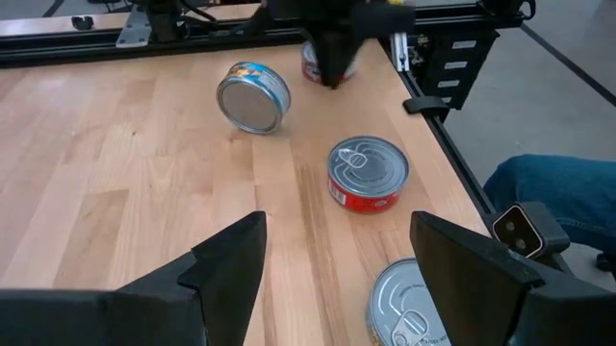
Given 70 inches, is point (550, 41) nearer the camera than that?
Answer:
nope
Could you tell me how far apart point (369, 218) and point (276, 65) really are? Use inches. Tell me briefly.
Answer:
Measured point to point, point (369, 218) and point (276, 65) are 12.3 inches apart.
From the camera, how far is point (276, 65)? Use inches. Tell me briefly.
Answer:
From the lens, point (276, 65) is about 20.0 inches away.
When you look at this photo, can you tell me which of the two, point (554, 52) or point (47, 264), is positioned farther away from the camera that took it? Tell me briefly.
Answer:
Seen from the camera, of point (554, 52) and point (47, 264) the further one is point (554, 52).
